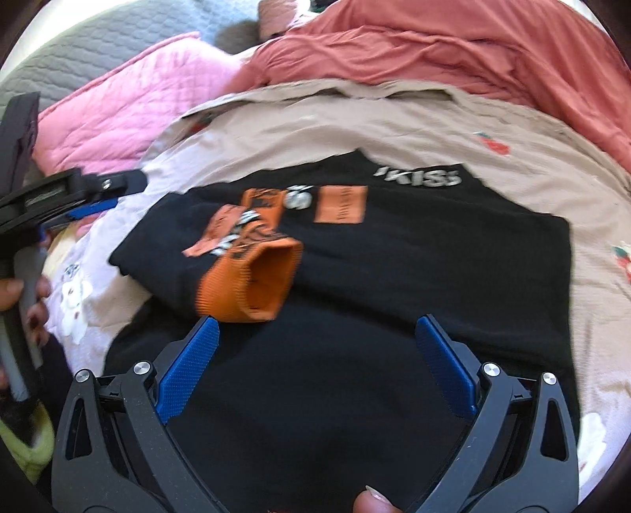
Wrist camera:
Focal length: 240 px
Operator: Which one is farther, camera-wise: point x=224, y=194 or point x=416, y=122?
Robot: point x=416, y=122
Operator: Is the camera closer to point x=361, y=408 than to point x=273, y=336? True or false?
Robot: true
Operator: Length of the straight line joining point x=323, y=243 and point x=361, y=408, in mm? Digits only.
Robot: 135
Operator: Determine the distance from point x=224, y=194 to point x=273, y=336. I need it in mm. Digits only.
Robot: 191
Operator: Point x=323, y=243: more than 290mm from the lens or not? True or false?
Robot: false
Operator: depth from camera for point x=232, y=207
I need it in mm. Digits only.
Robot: 237
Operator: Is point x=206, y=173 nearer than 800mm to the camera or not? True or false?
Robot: true
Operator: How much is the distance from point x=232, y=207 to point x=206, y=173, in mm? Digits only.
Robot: 150
